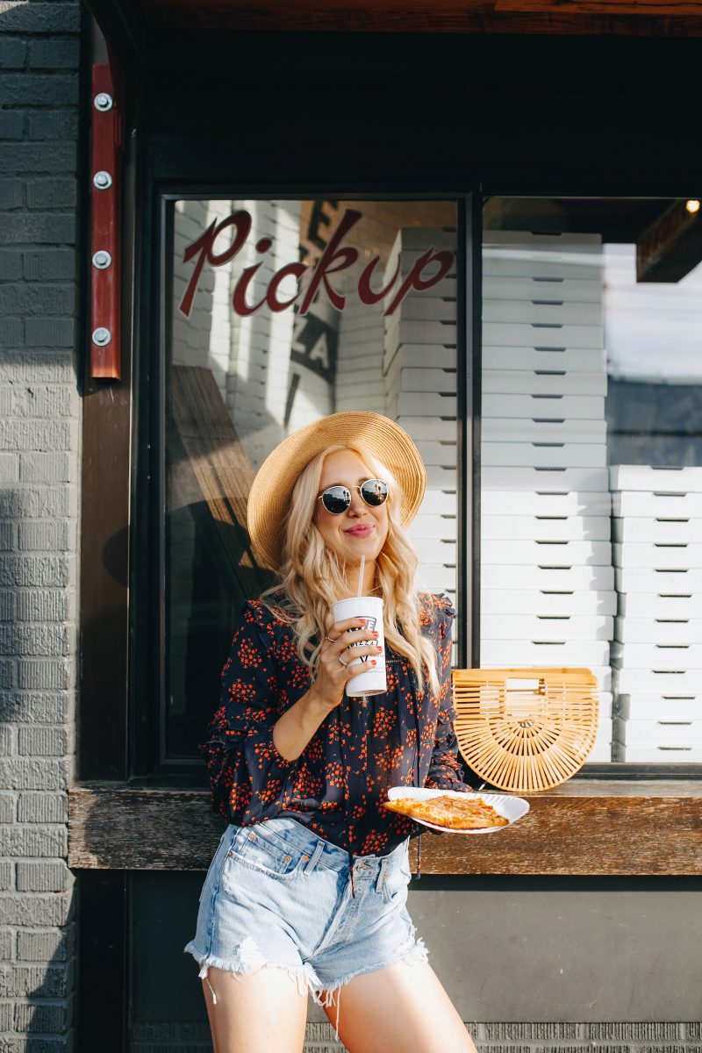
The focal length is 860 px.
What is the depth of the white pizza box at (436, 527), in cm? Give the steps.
Opposite edges: (409, 528), (457, 528)
True span ≈ 17.2 cm
Apparent span = 457 − 409 = 48 px
Depth = focal length × true span ÷ apparent span = 860 × 17.2 ÷ 48 = 308.2 cm
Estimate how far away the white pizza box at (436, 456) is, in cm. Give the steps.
Opposite edges: (416, 446), (457, 446)
True span ≈ 14.6 cm
Apparent span = 457 − 416 = 41 px
Depth = focal length × true span ÷ apparent span = 860 × 14.6 ÷ 41 = 306.2 cm
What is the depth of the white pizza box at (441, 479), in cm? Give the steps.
Opposite edges: (426, 477), (457, 477)
True span ≈ 11.0 cm
Apparent span = 457 − 426 = 31 px
Depth = focal length × true span ÷ apparent span = 860 × 11.0 ÷ 31 = 305.2 cm
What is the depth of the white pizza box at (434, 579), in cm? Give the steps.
Opposite edges: (418, 576), (456, 576)
True span ≈ 13.4 cm
Apparent span = 456 − 418 = 38 px
Depth = focal length × true span ÷ apparent span = 860 × 13.4 ÷ 38 = 303.3 cm
